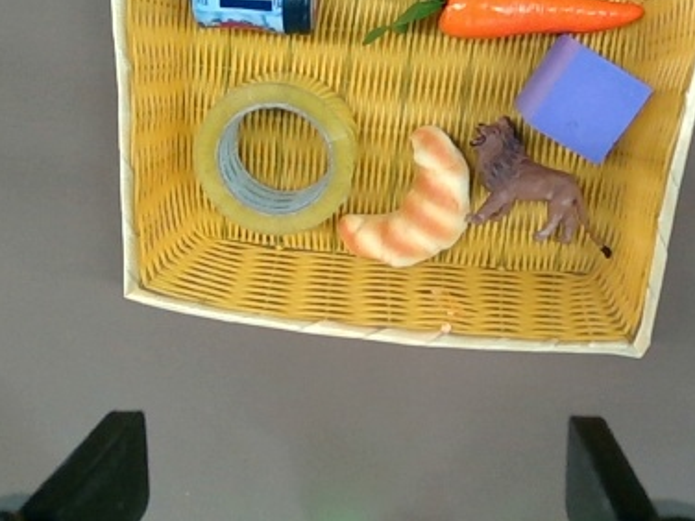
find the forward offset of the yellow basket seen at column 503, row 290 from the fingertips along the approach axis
That'd be 39 cm.
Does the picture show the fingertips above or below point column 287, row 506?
The fingertips appear above point column 287, row 506 in the picture.
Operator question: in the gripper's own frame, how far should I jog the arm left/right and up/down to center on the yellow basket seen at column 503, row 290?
The gripper should go 9 cm right and 8 cm down.
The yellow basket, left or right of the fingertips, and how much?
Roughly 9 cm right.
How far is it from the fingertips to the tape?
Roughly 37 cm.
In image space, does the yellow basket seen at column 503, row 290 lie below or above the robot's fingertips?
The yellow basket seen at column 503, row 290 appears above the robot's fingertips in the shot.
